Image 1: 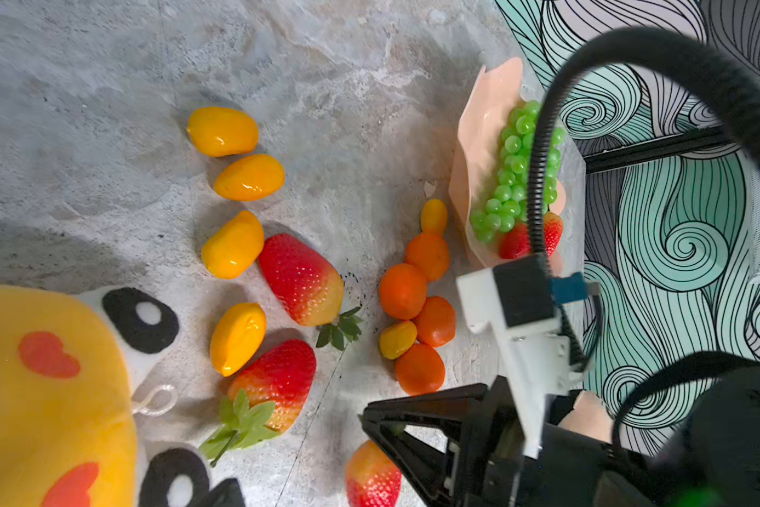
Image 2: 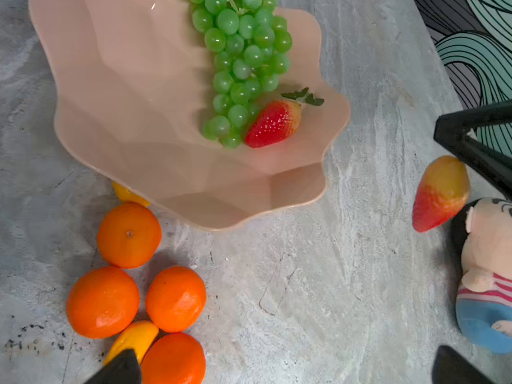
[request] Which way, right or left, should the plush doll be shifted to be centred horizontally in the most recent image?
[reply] Left.
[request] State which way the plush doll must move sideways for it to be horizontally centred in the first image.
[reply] Right.
